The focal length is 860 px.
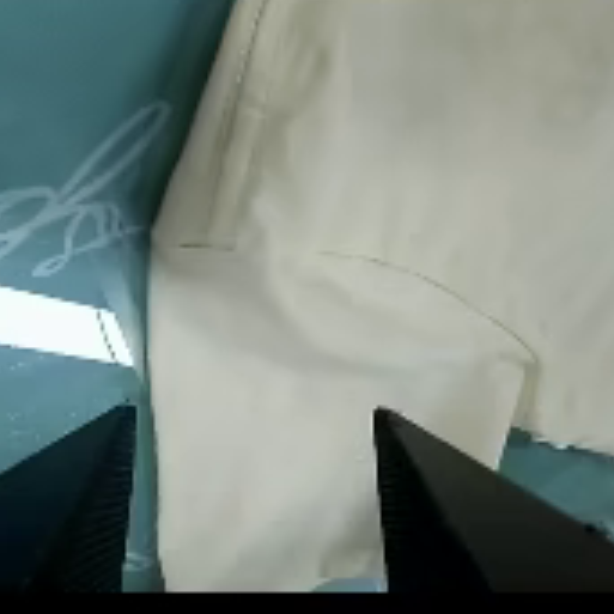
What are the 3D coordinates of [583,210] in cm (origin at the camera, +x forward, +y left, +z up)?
(30.2, -9.5, 3.3)

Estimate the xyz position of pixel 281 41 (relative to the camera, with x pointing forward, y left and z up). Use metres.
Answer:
(0.179, 0.005, 0.055)

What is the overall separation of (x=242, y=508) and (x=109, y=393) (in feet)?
0.31

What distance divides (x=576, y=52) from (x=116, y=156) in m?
0.14

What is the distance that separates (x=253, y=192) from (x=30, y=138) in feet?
0.19

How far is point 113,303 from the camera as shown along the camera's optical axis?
0.19 meters

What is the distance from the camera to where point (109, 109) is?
163 millimetres

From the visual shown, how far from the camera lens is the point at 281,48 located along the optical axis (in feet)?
0.59

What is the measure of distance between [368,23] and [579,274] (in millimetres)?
174

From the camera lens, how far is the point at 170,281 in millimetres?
204

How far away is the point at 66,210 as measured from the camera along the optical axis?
0.17m

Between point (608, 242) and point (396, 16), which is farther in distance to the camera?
point (608, 242)

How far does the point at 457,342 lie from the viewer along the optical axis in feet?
0.99

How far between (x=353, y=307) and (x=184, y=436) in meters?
0.06

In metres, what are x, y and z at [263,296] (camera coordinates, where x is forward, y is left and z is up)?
(0.226, 0.011, 0.003)

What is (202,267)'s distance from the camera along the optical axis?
207 millimetres

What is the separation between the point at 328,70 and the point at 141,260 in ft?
0.20

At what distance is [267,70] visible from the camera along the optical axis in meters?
0.18

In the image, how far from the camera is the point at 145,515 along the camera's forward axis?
0.858ft

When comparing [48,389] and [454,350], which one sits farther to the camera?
[454,350]

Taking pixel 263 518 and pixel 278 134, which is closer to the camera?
pixel 278 134
